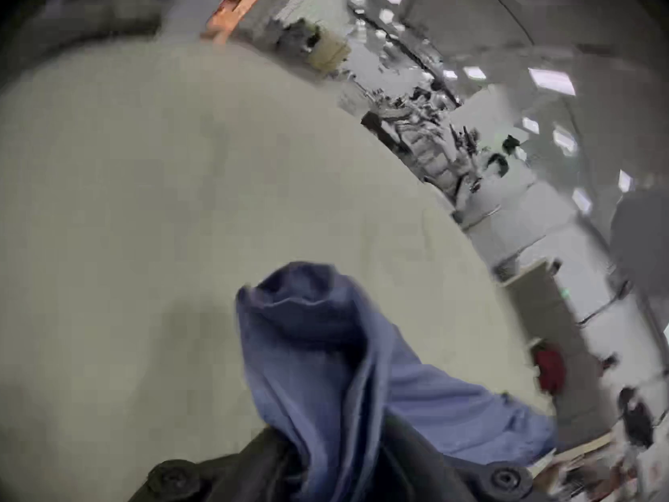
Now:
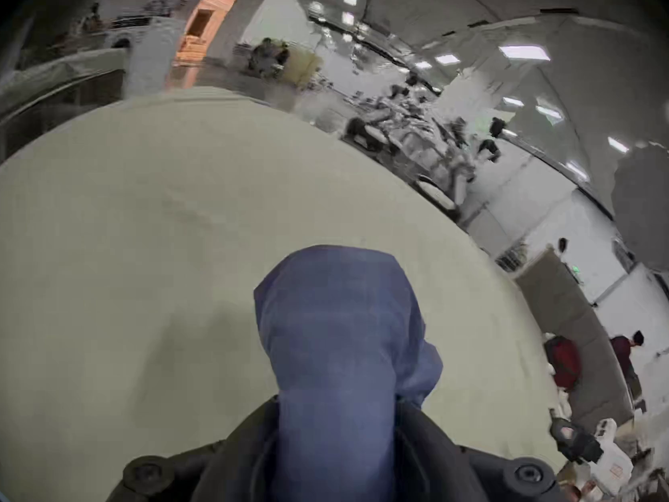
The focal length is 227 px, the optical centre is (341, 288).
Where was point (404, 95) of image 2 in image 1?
[426, 98]
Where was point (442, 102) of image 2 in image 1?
[460, 112]
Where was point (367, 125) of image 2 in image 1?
[383, 121]
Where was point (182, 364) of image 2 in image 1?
[180, 239]
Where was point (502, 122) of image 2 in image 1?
[516, 141]
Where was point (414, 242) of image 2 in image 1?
[416, 219]
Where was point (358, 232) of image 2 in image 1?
[365, 192]
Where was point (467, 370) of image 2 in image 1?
[456, 340]
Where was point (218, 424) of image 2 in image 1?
[201, 303]
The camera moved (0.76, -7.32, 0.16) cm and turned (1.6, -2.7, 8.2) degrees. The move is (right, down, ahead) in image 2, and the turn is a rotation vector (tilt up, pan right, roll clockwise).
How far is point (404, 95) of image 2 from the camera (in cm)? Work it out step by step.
Same point in image 1: (426, 98)
Lens distortion: too large to triangulate
Depth by eye ≈ 251.2 cm
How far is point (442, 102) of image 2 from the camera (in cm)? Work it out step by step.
Same point in image 1: (460, 112)
Lens distortion: too large to triangulate
Depth by eye ≈ 389.4 cm
